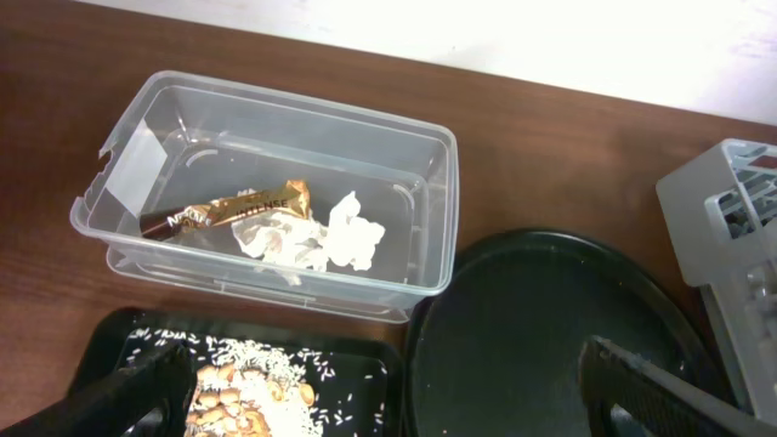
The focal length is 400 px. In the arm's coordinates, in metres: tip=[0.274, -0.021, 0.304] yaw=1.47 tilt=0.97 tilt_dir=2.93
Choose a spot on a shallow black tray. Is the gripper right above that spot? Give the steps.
Shallow black tray: at (357, 357)
Spot straight below the gripper: (332, 416)
Error right in the picture ≈ 0.022 m
Error up in the picture ≈ 0.053 m
Picture right, in the arm's axes = (cos(yaw), sin(yaw)) = (cos(1.47), sin(1.47)) = (0.101, 0.995)
Picture up, in the arm's axes = (-sin(yaw), cos(yaw)) = (-0.995, 0.101)
Move = error right × picture right + error up × picture up = 0.022 × (0.101, 0.995) + 0.053 × (-0.995, 0.101) = (-0.051, 0.027) m
Goal = tip + move = (0.274, -0.021) + (-0.051, 0.027) = (0.223, 0.006) m
Distance to move = √((-0.051)² + 0.027²) = 0.058 m
Lined up (within 0.02 m)? 0.058 ≥ 0.02, so no
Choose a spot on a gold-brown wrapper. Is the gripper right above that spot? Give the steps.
Gold-brown wrapper: at (287, 199)
Spot straight below the gripper: (332, 416)
Error right in the picture ≈ -0.063 m
Error up in the picture ≈ 0.196 m
Picture right, in the arm's axes = (cos(yaw), sin(yaw)) = (cos(1.47), sin(1.47)) = (0.101, 0.995)
Picture up, in the arm's axes = (-sin(yaw), cos(yaw)) = (-0.995, 0.101)
Move = error right × picture right + error up × picture up = -0.063 × (0.101, 0.995) + 0.196 × (-0.995, 0.101) = (-0.201, -0.043) m
Goal = tip + move = (0.274, -0.021) + (-0.201, -0.043) = (0.073, -0.064) m
Distance to move = √((-0.201)² + (-0.043)²) = 0.206 m
Lined up (within 0.02 m)? 0.206 ≥ 0.02, so no
